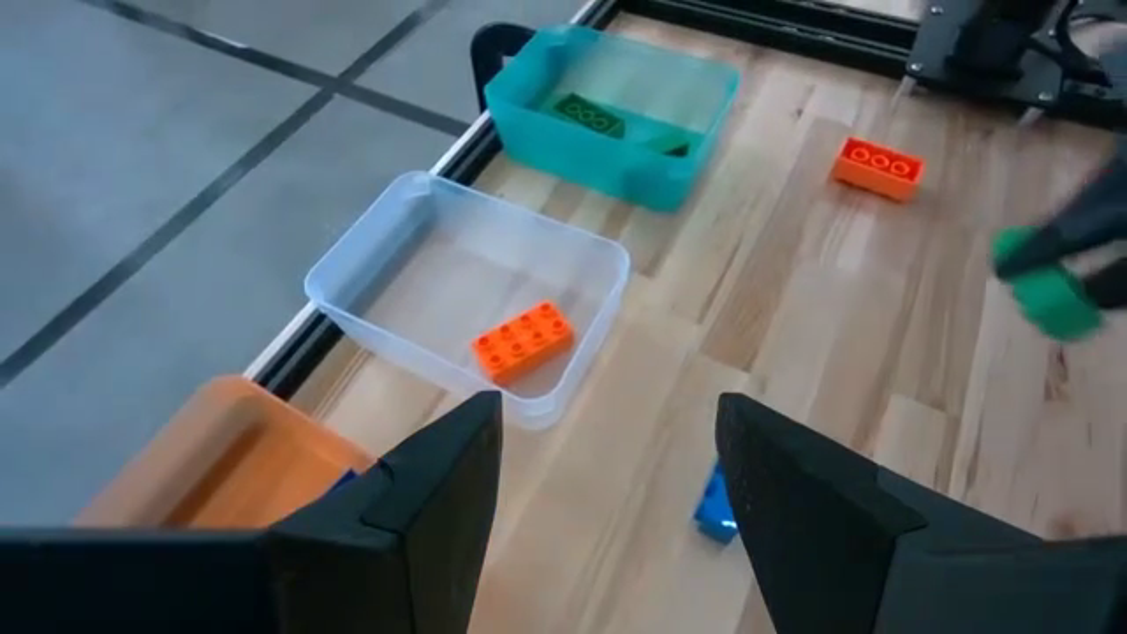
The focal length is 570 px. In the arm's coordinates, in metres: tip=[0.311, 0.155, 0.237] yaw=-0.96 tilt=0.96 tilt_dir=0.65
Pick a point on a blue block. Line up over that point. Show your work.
Blue block: pixel (714, 518)
Where the gripper would land: (613, 615)
Offset right in the image ≈ 0.058 m
Offset up in the image ≈ 0.044 m
Image right, in the arm's axes = (cos(yaw), sin(yaw)) = (cos(-0.96), sin(-0.96)) = (0.574, -0.819)
Image up, in the arm's axes = (-sin(yaw), cos(yaw)) = (0.819, 0.574)
Move = offset right · image right + offset up · image up = 0.058 · (0.574, -0.819) + 0.044 · (0.819, 0.574) = (0.069, -0.022) m
Goal = tip + move = (0.311, 0.155) + (0.069, -0.022) = (0.380, 0.133) m
Length of the move = √(0.069² + (-0.022)²) = 0.072 m
Lined up to begin with (within 0.02 m)? 0.072 ≥ 0.02, so no
